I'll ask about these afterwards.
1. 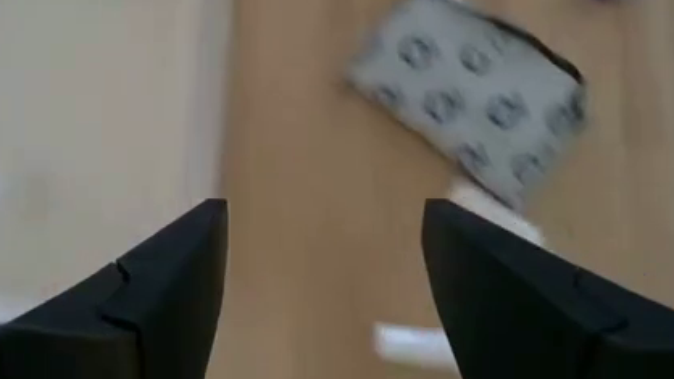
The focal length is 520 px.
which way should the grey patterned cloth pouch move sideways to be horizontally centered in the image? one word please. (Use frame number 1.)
left

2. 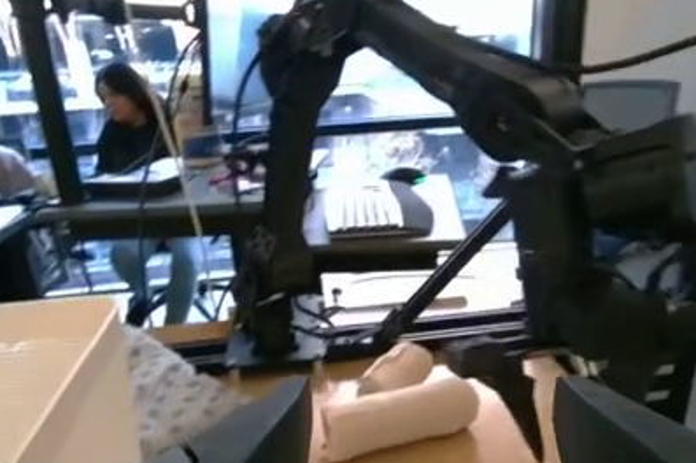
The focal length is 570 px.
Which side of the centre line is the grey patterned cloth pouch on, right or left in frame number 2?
left

